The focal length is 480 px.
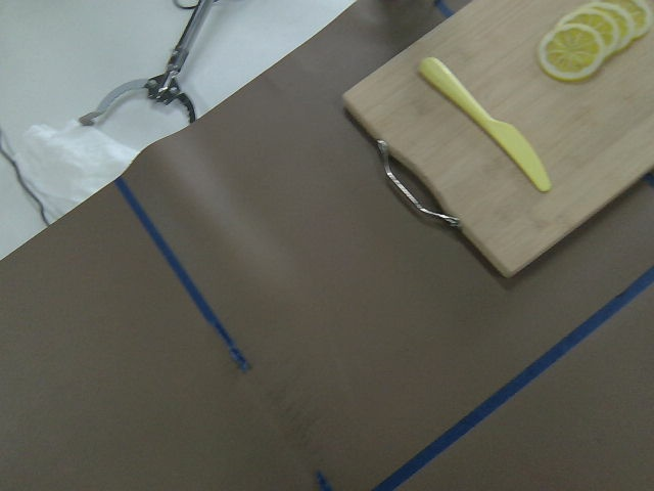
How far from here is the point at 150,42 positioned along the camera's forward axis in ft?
1.945

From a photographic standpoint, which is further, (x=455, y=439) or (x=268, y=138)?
(x=268, y=138)

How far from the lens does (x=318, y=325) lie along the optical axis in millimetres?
425

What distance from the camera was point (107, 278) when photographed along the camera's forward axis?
0.469 meters

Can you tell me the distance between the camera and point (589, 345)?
0.389 metres

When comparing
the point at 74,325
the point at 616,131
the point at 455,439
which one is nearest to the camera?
the point at 455,439

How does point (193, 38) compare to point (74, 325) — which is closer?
point (74, 325)

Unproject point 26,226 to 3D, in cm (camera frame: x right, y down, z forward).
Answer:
(-33.5, -2.4, 52.6)

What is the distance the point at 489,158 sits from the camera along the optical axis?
43.1cm

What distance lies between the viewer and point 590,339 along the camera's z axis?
0.390 m

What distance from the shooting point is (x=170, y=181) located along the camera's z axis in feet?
1.600

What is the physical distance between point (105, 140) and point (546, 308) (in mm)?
501

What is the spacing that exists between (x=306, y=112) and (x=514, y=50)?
21.0 centimetres

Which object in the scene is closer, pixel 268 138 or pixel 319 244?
pixel 319 244

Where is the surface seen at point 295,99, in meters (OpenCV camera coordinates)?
(-0.033, -0.156, 0.500)

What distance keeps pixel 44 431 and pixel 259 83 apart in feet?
1.313

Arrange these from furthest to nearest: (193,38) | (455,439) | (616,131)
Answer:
1. (193,38)
2. (616,131)
3. (455,439)

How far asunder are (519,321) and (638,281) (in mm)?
104

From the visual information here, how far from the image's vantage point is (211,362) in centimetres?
42.9

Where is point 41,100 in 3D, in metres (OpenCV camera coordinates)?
(-0.360, -0.186, 0.597)

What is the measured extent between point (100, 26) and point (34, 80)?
109mm

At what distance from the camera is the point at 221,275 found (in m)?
0.452

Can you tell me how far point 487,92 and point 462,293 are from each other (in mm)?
190
